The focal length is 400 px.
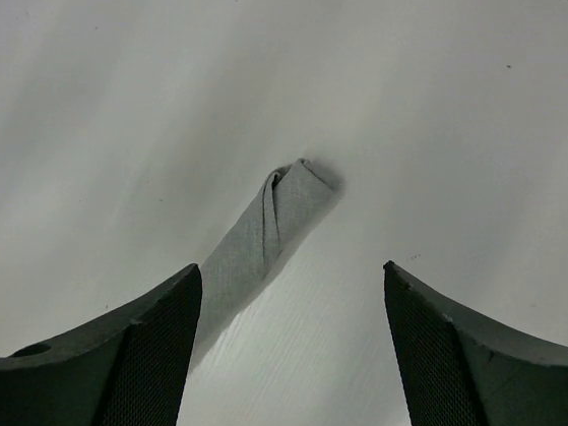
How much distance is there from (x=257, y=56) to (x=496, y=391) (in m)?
0.429

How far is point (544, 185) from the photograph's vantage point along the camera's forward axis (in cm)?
33.6

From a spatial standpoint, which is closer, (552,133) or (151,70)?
(552,133)

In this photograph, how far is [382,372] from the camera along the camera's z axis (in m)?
0.360

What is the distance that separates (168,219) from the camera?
449mm

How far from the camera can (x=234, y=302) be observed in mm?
413

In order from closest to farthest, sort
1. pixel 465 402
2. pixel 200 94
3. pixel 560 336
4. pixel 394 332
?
pixel 465 402, pixel 394 332, pixel 560 336, pixel 200 94

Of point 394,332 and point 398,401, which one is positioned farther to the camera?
point 398,401

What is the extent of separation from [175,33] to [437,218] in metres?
0.366

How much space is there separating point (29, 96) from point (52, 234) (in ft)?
0.633

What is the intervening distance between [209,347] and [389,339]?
18.4cm

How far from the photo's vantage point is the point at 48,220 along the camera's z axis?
0.501 m

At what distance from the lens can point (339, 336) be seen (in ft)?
1.232

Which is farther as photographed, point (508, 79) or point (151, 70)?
point (151, 70)

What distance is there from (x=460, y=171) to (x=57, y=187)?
1.536 feet

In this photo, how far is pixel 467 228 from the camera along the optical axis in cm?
35.1

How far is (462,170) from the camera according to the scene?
35.8 cm

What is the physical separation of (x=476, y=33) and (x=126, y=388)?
41.3cm

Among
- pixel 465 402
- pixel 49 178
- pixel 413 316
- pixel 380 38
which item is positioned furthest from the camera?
pixel 49 178

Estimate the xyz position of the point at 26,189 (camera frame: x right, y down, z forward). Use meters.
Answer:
(-0.330, -0.030, 0.517)

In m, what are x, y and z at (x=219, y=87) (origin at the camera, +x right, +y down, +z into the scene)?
(-0.071, -0.140, 0.447)

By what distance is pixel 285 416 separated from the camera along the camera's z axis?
0.384 metres

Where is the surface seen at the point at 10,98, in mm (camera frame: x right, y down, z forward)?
(-370, -156, 545)
